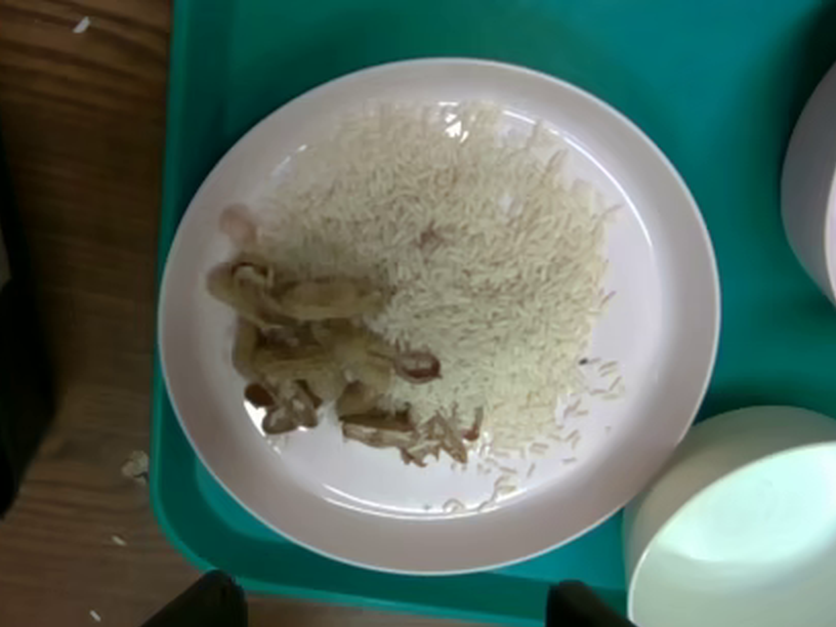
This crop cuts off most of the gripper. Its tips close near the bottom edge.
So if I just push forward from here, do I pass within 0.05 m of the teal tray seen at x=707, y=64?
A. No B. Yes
A
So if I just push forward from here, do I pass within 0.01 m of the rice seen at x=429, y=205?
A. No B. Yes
A
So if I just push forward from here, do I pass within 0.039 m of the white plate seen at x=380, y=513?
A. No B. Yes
A
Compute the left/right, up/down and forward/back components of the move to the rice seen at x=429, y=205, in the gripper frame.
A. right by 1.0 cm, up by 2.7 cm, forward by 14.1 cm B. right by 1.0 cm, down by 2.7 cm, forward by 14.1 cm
A
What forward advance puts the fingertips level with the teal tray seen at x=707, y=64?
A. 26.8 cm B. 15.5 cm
B
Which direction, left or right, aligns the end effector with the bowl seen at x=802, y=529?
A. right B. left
A
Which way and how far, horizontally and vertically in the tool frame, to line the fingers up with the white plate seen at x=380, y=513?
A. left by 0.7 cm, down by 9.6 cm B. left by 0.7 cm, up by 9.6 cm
A
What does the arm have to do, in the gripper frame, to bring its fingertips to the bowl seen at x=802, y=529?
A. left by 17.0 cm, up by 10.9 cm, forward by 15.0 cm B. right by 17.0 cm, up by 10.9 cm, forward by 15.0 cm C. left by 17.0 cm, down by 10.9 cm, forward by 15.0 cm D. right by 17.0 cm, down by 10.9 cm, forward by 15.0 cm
D
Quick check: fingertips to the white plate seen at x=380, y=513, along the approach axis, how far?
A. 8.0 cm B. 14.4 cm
B
